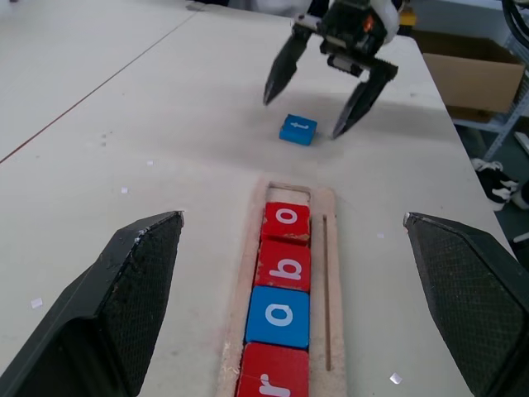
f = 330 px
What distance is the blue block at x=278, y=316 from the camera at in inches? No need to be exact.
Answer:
Its depth is about 7 in.
